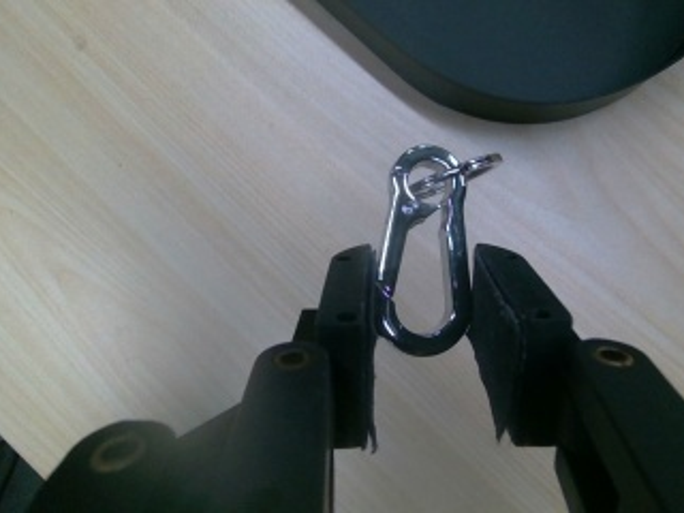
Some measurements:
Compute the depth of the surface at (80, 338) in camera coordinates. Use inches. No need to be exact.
Maybe 8 inches.

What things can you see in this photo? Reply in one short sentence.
I can see a silver carabiner with a small ring, two black gripper fingers, and part of a dark tray on a wooden surface.

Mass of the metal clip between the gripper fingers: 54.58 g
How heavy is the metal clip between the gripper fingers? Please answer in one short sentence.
The metal clip has a mass of 54.58 g.

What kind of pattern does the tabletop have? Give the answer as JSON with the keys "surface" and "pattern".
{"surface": "tabletop", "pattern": "wood grain"}

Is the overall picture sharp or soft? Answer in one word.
Soft

